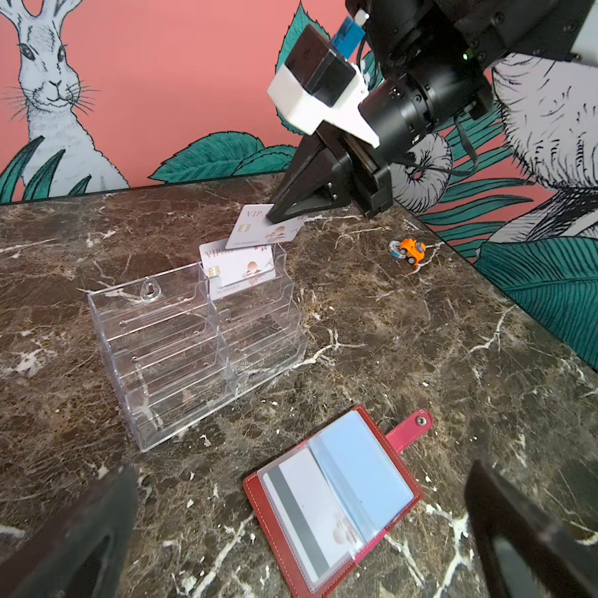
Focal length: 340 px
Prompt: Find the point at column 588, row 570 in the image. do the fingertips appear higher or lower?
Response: higher

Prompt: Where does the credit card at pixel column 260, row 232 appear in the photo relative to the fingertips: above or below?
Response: above

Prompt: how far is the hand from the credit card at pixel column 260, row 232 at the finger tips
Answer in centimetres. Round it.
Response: roughly 25 centimetres

